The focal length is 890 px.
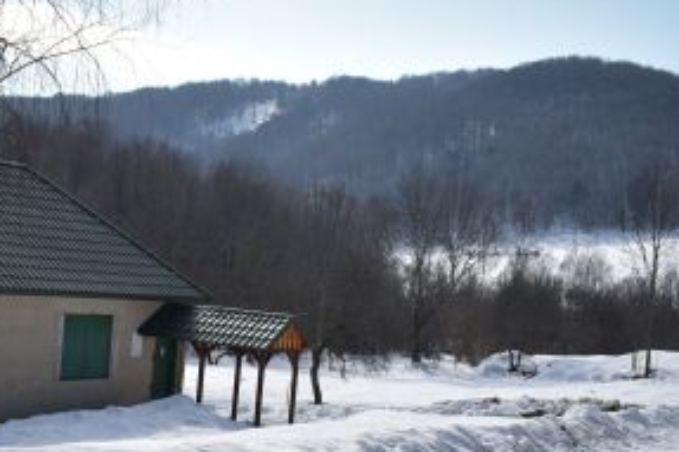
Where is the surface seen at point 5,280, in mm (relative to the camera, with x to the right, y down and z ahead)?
(-6044, 972, 15430)

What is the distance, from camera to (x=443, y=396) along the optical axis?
92.3ft

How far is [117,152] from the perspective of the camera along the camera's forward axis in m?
63.4

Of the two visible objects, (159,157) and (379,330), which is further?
(159,157)

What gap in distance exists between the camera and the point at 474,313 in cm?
5382

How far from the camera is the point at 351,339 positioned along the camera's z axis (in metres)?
46.5

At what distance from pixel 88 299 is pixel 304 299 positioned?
1258 inches

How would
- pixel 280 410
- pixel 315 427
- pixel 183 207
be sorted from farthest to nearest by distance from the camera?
pixel 183 207 → pixel 280 410 → pixel 315 427

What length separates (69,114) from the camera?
773 cm

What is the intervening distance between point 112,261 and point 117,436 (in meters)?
4.73

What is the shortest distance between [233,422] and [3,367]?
551 centimetres

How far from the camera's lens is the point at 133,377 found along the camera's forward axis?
1854 centimetres

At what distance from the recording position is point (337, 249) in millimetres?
53405

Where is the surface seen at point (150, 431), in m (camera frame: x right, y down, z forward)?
(-3.51, 3.82, 15.95)

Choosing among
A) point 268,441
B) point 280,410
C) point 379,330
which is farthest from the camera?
point 379,330

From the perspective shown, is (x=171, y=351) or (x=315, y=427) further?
(x=171, y=351)

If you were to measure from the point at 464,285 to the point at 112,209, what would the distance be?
77.0ft

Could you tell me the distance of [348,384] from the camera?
33.1m

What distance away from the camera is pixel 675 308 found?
61.6 m

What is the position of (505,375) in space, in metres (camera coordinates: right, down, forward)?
(7.17, 6.59, 39.85)

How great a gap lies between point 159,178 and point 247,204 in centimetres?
648

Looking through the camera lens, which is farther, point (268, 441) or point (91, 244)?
point (91, 244)

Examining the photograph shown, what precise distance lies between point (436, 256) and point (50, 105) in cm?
5070
